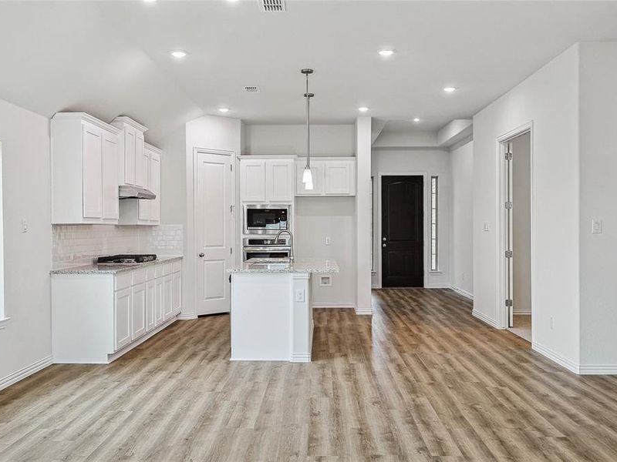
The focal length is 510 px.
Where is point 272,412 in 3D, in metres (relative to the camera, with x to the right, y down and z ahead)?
(-0.25, 1.27, 3.55)

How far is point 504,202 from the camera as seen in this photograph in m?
6.19

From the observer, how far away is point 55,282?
4.78 m

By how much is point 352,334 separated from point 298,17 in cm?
365

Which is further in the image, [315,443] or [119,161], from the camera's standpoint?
[119,161]

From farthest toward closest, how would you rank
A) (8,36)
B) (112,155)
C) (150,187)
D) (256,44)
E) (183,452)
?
(150,187), (112,155), (256,44), (8,36), (183,452)

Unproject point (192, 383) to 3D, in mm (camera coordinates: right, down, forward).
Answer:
(-965, 1266, 4216)

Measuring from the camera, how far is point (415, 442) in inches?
120

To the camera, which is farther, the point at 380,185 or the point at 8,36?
the point at 380,185

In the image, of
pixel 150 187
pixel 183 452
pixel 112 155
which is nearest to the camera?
pixel 183 452

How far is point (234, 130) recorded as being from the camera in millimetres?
7504

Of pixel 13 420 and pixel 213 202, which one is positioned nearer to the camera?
pixel 13 420

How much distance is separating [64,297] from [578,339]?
184 inches

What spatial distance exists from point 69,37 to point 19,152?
111cm

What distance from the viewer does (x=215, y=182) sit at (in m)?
7.33

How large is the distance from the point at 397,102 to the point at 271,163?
80.3 inches

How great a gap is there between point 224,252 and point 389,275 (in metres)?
4.10

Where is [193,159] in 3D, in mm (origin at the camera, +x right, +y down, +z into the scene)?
(-1621, -1014, 7134)

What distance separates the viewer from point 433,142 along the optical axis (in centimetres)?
946

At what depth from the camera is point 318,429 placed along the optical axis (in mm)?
3256

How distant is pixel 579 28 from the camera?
4121mm

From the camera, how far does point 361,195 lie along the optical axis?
7.49m

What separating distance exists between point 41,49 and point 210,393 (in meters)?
2.89
